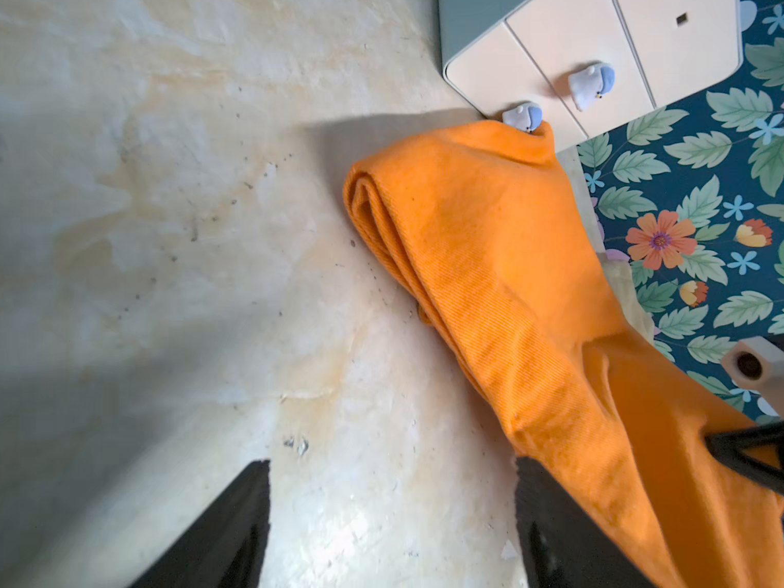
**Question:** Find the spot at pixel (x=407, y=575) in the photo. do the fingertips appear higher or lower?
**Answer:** In the photo, the fingertips appear higher than the spot at pixel (x=407, y=575).

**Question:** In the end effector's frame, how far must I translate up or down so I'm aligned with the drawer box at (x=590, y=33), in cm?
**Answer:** You'd move 12.2 centimetres up.

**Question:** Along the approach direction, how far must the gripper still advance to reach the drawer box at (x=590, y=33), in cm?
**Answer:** About 21.6 centimetres.

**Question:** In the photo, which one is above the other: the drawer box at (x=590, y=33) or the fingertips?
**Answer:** In the photo, the drawer box at (x=590, y=33) is above the fingertips.

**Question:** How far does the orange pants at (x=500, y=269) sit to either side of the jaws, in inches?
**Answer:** Roughly 2.0 inches right.

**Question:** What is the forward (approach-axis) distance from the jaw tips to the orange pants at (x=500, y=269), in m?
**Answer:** Estimated 0.101 metres.

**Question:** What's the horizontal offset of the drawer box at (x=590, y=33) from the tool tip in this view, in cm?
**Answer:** Just about 12.7 centimetres right.

